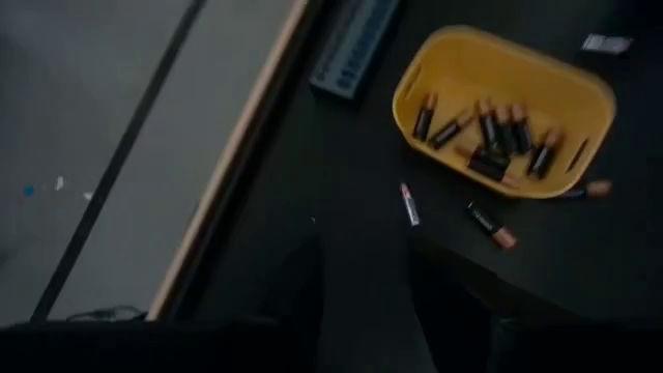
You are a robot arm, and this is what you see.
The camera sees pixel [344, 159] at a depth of 0.349 metres.
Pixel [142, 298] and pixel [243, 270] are 1.172 metres apart.
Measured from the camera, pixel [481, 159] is 0.306 metres away.
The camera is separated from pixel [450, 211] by 0.317 metres.
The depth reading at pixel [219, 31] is 1.478 metres.
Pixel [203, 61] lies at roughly 1.457 metres from the camera.
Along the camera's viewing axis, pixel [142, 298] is 1.272 metres out.
